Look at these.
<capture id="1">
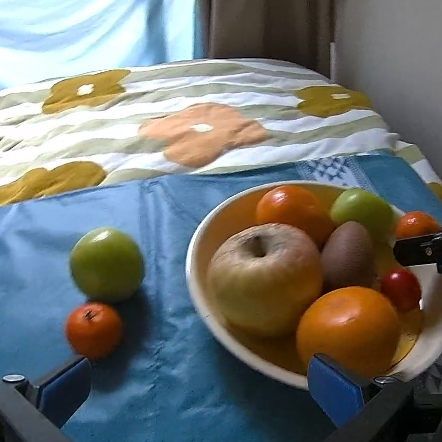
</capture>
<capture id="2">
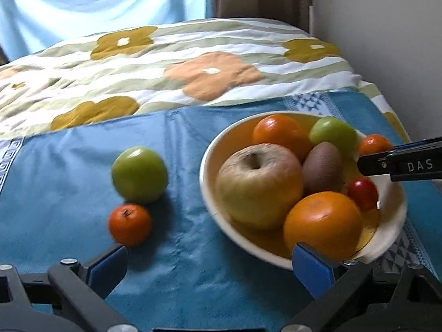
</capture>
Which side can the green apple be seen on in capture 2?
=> left
